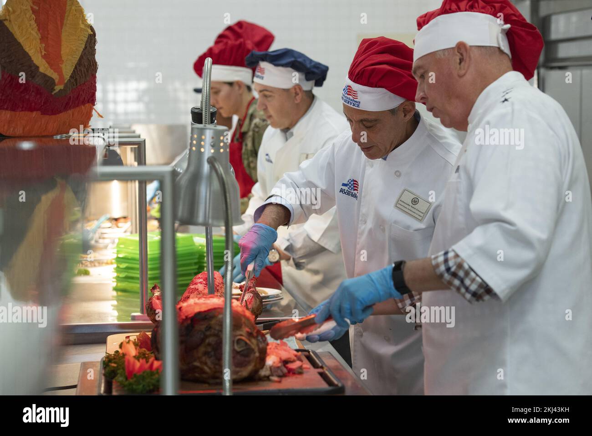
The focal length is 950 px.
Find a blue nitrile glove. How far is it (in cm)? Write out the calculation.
Pixel: (359, 296)
Edges: (317, 321), (392, 278)
Span in pixels = sqrt((392 - 317)^2 + (321 - 278)^2) = 86 px
True span ≈ 17.6 cm
Distance = focal length * true span / span in pixels = 950 * 17.6 / 86 = 194.4 cm
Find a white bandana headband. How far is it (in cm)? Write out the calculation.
Pixel: (461, 32)
Edges: (415, 37), (509, 27)
Span in pixels = sqrt((509 - 415)^2 + (37 - 27)^2) = 95 px
True span ≈ 20.1 cm
Distance = focal length * true span / span in pixels = 950 * 20.1 / 95 = 201.0 cm
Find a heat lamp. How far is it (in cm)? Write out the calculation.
Pixel: (210, 202)
Edges: (205, 60), (229, 394)
Span in pixels = sqrt((229 - 205)^2 + (394 - 60)^2) = 335 px
True span ≈ 58.7 cm
Distance = focal length * true span / span in pixels = 950 * 58.7 / 335 = 166.5 cm
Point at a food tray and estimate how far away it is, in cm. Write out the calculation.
Pixel: (286, 386)
Edges: (99, 374), (343, 385)
Span in pixels = sqrt((343 - 99)^2 + (385 - 374)^2) = 244 px
True span ≈ 48.7 cm
Distance = focal length * true span / span in pixels = 950 * 48.7 / 244 = 189.6 cm
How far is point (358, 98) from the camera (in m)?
2.39
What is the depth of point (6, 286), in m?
1.56
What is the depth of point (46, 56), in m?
1.72
